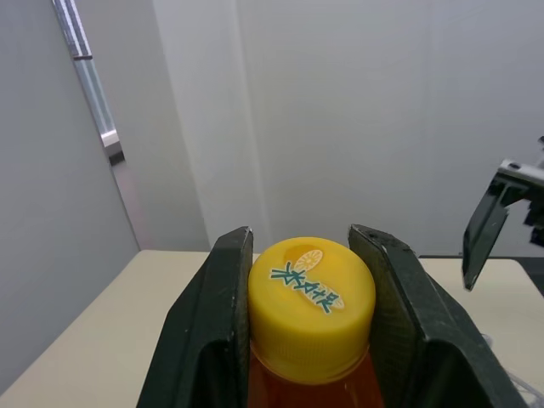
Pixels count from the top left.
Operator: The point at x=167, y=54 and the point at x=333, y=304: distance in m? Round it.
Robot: About 0.76 metres.
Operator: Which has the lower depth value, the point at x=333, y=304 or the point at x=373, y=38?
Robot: The point at x=333, y=304.
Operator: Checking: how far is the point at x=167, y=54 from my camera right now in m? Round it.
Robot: About 0.71 metres.
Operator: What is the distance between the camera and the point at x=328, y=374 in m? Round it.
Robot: About 0.07 metres.
